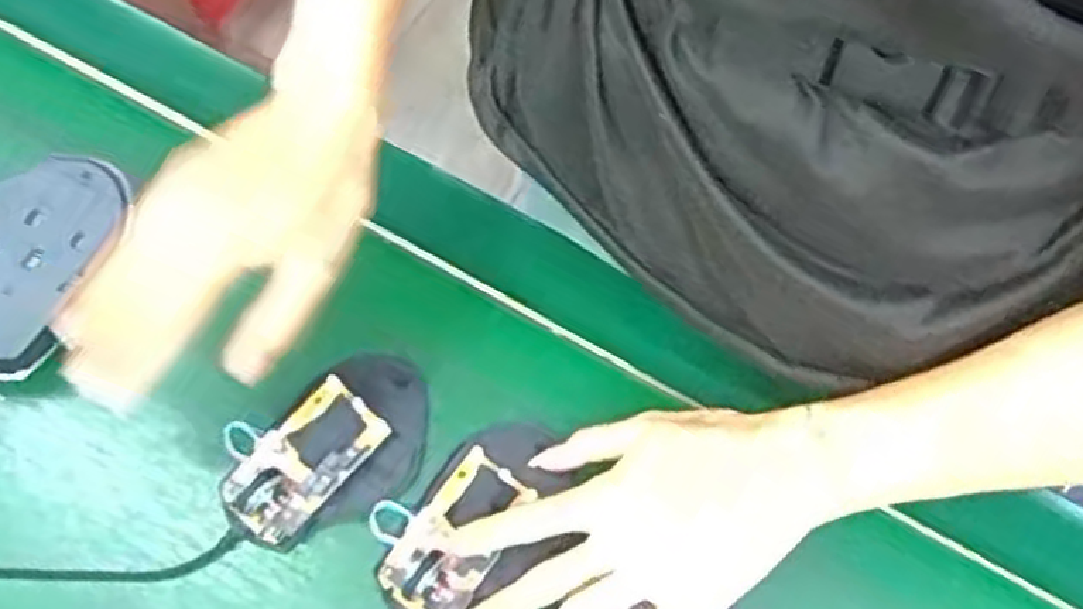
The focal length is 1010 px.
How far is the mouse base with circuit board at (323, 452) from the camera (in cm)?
51.6
